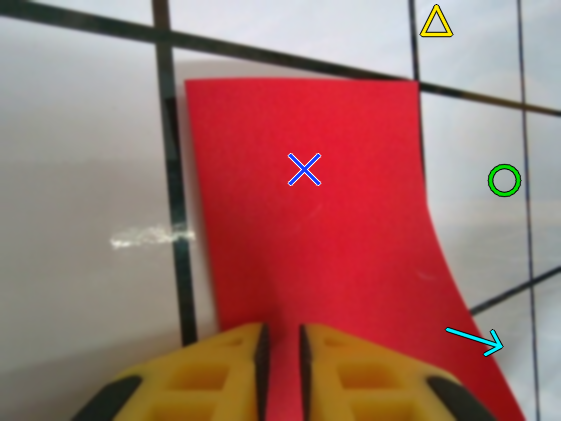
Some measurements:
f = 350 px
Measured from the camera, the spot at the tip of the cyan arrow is 0.17 metres away.
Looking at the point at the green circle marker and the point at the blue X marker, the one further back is the point at the green circle marker.
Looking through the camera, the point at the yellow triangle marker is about 0.15 metres away.
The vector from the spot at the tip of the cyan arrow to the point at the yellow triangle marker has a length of 0.16 metres.
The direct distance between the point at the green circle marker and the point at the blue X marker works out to 0.13 metres.
